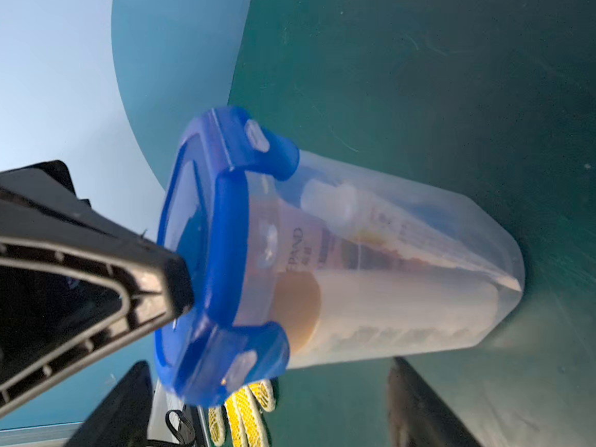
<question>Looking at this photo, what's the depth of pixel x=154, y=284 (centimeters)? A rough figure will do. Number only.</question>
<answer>9</answer>
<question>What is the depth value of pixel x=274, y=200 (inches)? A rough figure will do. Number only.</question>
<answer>4</answer>
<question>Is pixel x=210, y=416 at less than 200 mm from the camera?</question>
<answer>No</answer>
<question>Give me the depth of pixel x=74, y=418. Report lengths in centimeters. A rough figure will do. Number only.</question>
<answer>72</answer>
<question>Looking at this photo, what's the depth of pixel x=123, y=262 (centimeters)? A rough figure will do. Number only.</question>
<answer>8</answer>
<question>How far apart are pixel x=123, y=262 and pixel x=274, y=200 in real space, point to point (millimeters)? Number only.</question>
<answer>44</answer>
